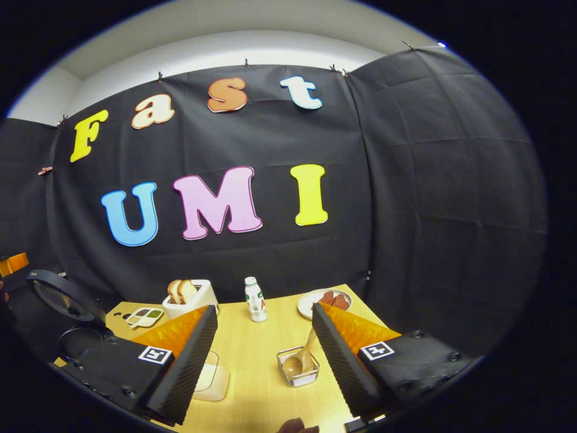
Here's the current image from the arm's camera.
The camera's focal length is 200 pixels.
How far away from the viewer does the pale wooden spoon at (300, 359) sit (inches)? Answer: about 12.0 inches
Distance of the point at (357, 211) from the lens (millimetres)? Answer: about 959 millimetres
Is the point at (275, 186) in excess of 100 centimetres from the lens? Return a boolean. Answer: false
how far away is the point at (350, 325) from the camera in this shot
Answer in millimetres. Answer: about 103 millimetres
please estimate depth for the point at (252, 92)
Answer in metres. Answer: about 0.796 metres
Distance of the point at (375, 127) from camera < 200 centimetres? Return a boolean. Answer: true
